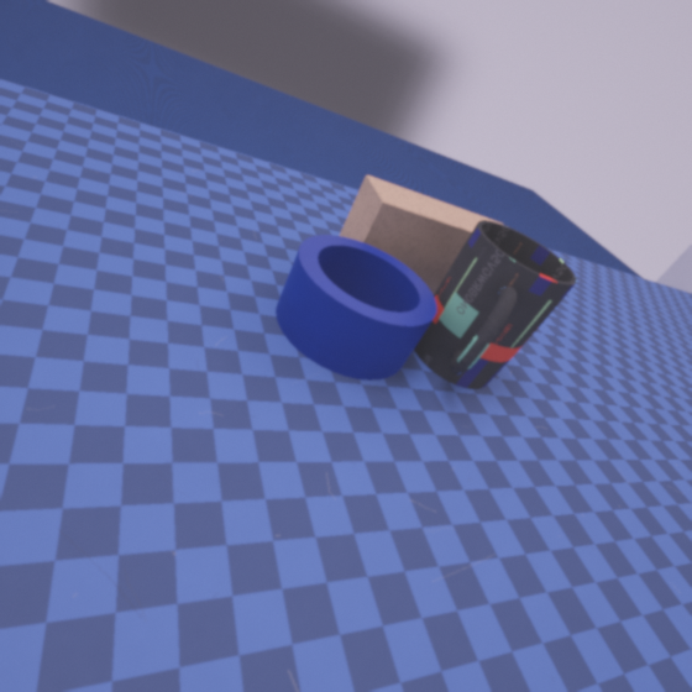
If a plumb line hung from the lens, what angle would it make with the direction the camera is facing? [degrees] 56 deg.
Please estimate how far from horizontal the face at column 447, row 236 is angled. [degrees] 90 deg.
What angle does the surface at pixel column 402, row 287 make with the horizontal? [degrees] 90 deg.
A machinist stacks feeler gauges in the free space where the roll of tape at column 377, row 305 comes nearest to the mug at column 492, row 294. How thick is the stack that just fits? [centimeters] 0.7 centimeters.
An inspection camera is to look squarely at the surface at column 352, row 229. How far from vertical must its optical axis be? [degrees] 90 deg.
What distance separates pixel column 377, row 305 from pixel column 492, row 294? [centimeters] 9.3 centimeters.
